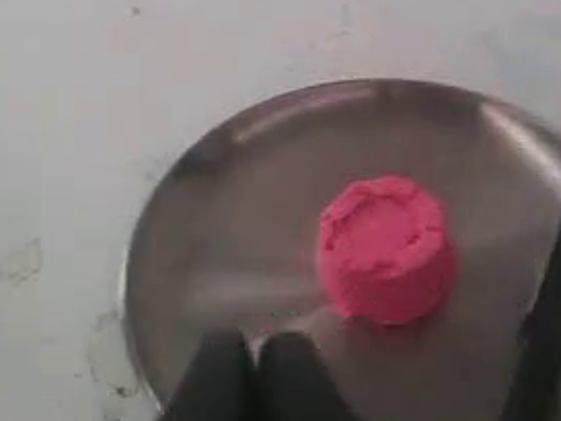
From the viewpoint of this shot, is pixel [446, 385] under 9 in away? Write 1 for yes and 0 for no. 0
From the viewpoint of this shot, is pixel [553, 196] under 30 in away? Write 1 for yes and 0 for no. 1
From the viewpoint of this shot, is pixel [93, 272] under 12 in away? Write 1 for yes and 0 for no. 0
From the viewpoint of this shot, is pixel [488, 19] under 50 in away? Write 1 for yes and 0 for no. 1
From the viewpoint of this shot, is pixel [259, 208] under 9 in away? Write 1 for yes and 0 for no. 0
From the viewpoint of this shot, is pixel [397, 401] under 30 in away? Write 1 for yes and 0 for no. 1
